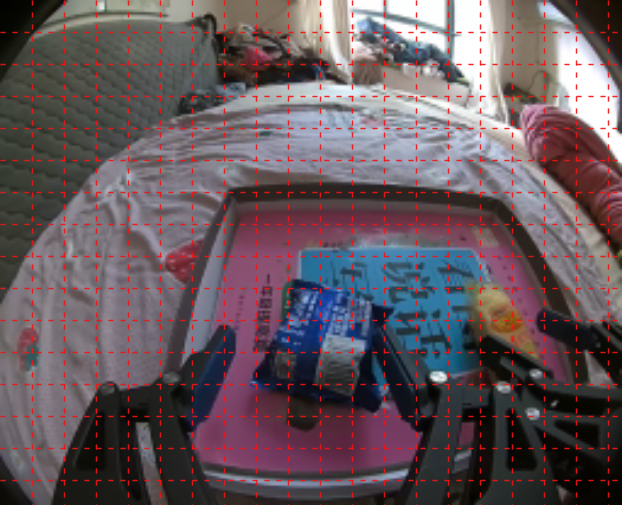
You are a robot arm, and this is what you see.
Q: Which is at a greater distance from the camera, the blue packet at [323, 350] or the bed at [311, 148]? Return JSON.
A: {"result": "bed"}
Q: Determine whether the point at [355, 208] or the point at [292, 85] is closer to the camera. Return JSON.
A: {"result": "point at [355, 208]"}
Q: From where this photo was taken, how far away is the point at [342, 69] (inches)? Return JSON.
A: {"result_in": 59.4}
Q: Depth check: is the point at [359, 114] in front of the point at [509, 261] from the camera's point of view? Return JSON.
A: {"result": false}
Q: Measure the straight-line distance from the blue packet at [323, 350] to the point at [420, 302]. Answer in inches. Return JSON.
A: {"result_in": 3.4}
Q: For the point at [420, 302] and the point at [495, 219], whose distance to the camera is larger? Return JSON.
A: {"result": "point at [495, 219]"}
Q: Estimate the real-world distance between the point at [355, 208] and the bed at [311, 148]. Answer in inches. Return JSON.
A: {"result_in": 6.0}
